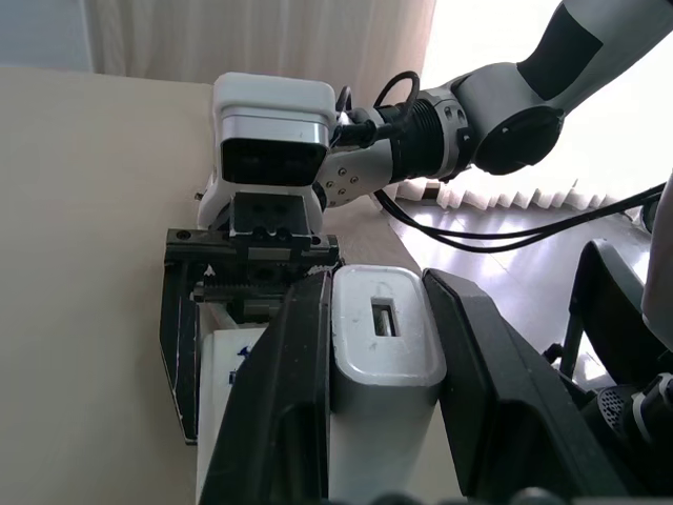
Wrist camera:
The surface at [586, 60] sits 10 in from the camera.
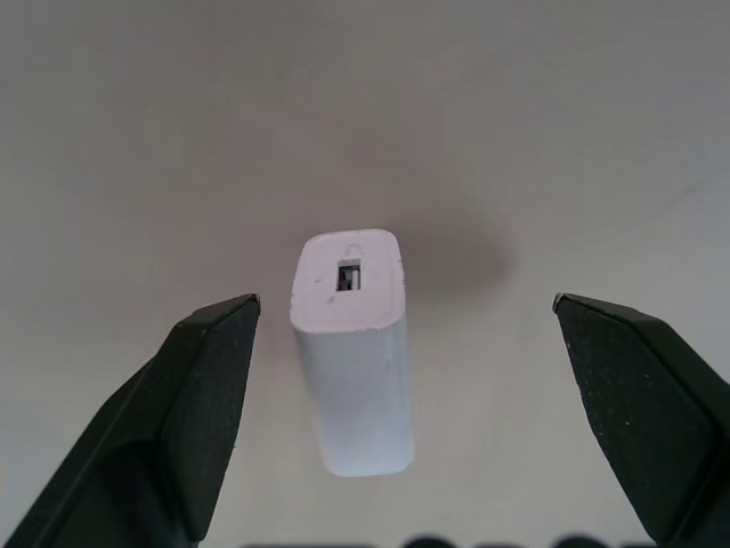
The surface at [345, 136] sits 4 in from the camera.
